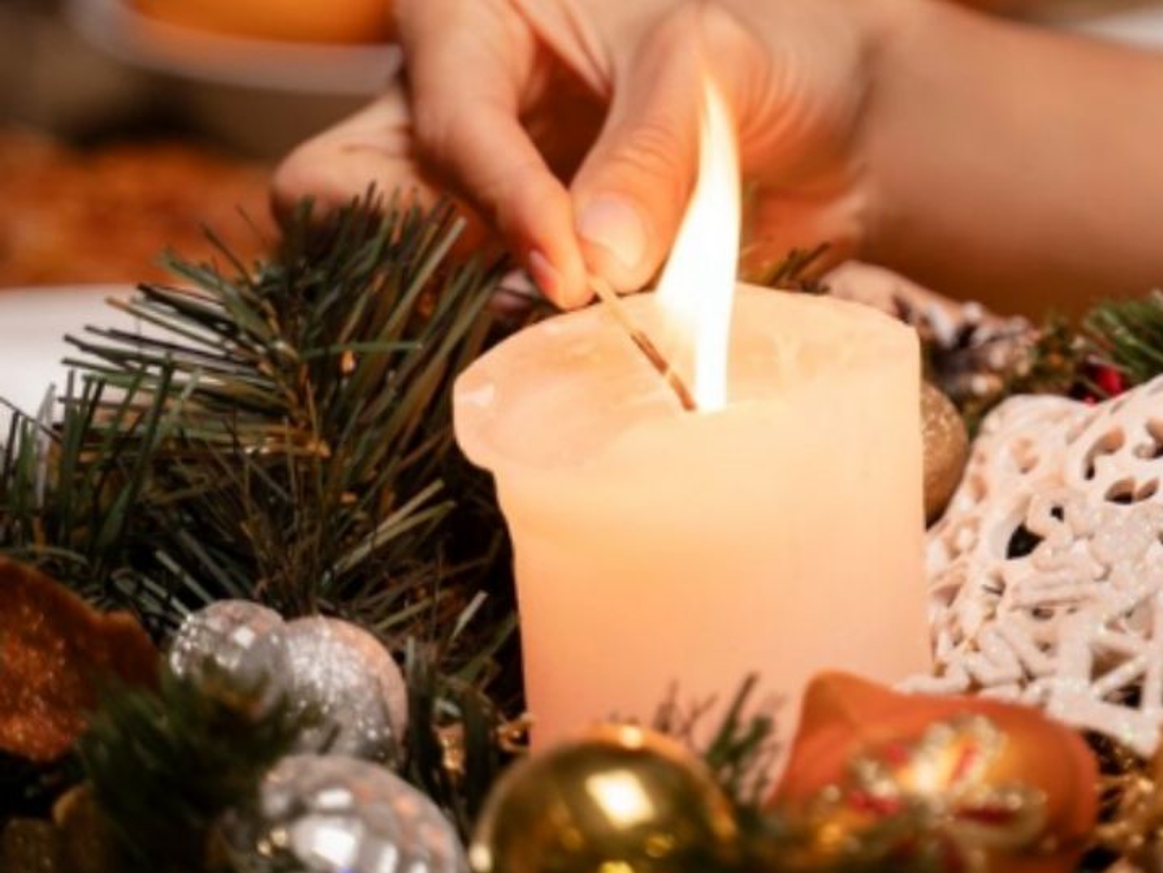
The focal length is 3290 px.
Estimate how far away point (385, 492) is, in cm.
54.9
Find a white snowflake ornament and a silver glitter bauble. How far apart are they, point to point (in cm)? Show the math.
White snowflake ornament: pixel (1147, 563), depth ≈ 50.0 cm
Silver glitter bauble: pixel (339, 687), depth ≈ 47.9 cm
Difference in the image plane ≈ 12.1 cm
Depth difference = 50.0 - 47.9 = 2.1 cm
Straight-line distance = sqrt(difference in the image plane^2 + depth difference^2) = sqrt(12.1^2 + 2.1^2) = 12.3 cm
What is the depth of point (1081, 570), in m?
0.508
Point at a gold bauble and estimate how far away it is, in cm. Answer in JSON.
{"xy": [941, 448], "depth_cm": 55.8}
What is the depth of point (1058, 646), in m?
0.492
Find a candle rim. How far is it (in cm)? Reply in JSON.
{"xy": [761, 297], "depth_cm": 52.7}
